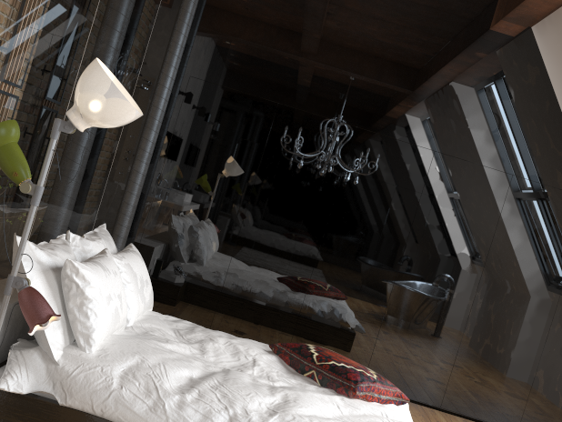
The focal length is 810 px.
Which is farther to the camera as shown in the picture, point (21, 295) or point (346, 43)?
point (346, 43)

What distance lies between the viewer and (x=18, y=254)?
2.95m

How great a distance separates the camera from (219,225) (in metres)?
6.54

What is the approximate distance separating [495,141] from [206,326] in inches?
109

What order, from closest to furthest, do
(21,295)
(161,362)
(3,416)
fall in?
(21,295)
(3,416)
(161,362)

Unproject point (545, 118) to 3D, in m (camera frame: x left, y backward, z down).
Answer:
(-2.14, -6.51, -0.75)

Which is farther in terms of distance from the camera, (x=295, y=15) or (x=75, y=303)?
(x=295, y=15)

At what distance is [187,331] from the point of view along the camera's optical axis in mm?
4587

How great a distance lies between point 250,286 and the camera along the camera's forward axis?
6.55 metres

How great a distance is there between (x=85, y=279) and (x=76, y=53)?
4.16 ft

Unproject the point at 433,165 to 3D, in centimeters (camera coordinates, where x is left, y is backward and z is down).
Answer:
(-123, -652, -36)

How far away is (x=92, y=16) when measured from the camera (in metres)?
4.17

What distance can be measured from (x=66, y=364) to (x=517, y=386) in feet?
14.2

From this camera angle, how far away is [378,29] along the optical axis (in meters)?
6.51

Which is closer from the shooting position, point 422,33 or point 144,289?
point 144,289

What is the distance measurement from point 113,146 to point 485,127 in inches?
117

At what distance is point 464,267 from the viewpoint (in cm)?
654

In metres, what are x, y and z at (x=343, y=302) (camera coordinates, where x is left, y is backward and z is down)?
(-0.51, -6.55, 0.74)

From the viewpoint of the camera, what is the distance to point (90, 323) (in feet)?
11.4

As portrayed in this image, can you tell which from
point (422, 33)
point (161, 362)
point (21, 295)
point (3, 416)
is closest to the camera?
point (21, 295)

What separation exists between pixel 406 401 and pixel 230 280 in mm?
2495

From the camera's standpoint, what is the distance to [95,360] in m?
3.43

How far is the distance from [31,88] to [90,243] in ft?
3.44
